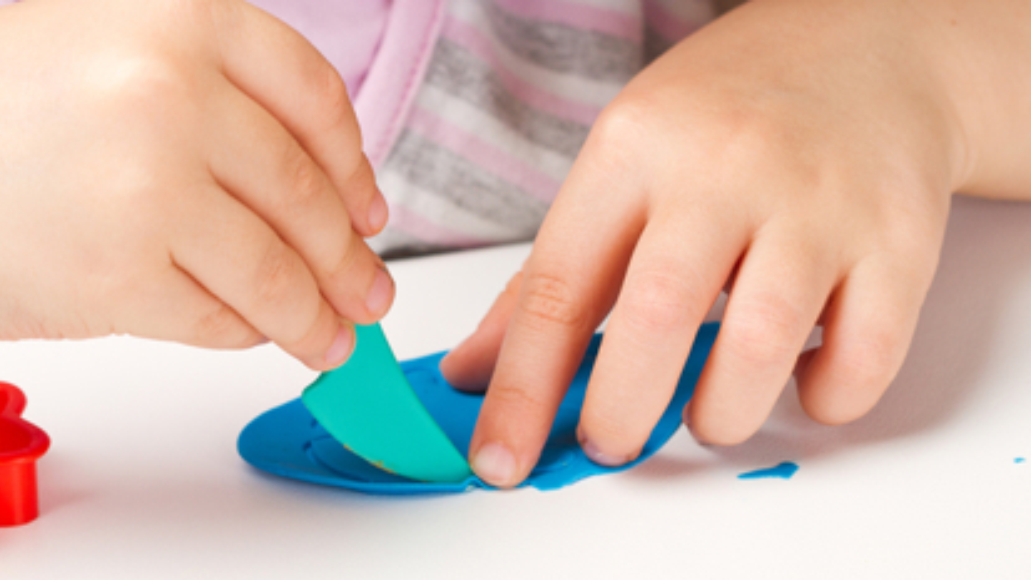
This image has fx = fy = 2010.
Say the depth of the point at (1002, 93). Measure in cm. 43.0
Say the depth of the blue playdough shape @ (454, 414). Measure in cm. 38.6
Say the depth of the point at (105, 11). Measure in cm. 32.5
Say the depth of the point at (793, 168). Measure in cm. 37.1
Say the depth of the point at (175, 78). Measure in cm. 31.6
